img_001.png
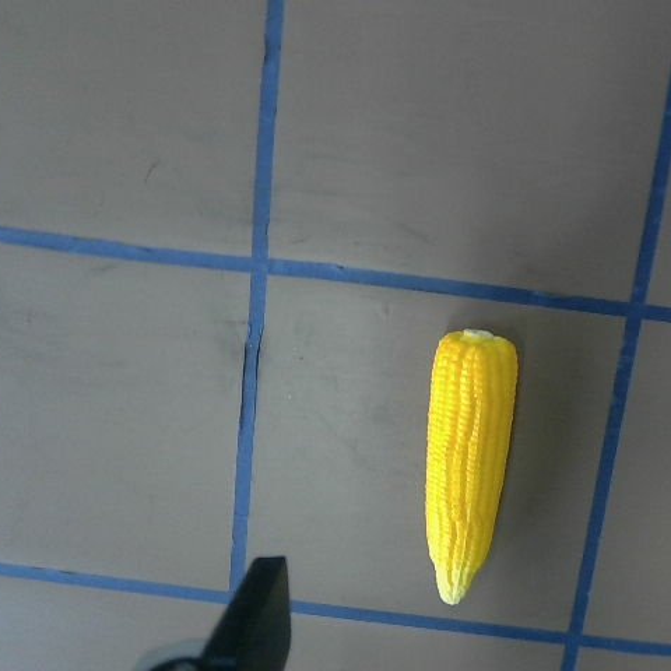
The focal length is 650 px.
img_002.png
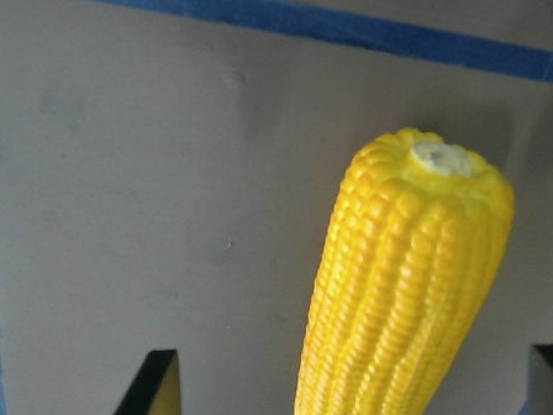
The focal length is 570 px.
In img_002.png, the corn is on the right.
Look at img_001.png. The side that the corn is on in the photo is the right.
